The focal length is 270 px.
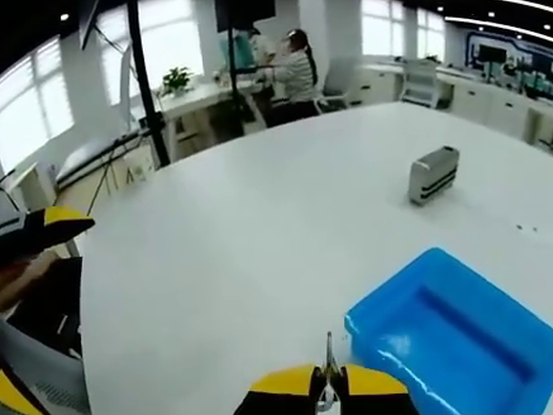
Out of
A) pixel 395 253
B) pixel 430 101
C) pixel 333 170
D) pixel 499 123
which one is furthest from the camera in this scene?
pixel 430 101

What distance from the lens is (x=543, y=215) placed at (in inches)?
11.31

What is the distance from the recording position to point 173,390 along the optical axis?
0.624 ft

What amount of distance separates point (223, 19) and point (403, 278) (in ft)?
6.63

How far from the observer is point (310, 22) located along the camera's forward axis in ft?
10.74

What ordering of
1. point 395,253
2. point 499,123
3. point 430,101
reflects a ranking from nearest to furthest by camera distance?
point 395,253 < point 499,123 < point 430,101

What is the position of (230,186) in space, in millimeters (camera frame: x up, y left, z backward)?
(39, 84, -490)

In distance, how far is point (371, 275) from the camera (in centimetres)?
26.9

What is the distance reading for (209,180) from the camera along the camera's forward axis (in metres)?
0.53

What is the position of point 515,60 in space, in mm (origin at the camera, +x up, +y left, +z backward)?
(2996, -4131, -2892)

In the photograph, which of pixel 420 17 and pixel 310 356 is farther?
pixel 420 17

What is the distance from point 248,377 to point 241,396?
0.063 feet

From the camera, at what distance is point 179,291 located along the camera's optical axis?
0.29 m

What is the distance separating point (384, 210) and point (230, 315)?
25.1cm

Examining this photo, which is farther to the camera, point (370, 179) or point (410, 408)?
point (370, 179)

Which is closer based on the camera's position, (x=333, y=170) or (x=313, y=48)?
(x=333, y=170)

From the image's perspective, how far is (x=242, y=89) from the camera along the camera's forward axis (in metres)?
1.94

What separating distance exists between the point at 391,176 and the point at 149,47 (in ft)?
13.76

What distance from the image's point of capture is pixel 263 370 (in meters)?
0.20

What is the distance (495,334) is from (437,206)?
22.9 centimetres

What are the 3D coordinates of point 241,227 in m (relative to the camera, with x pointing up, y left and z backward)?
(-0.027, 0.051, -0.380)

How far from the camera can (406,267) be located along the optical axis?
20.6cm

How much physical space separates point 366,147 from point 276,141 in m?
0.23
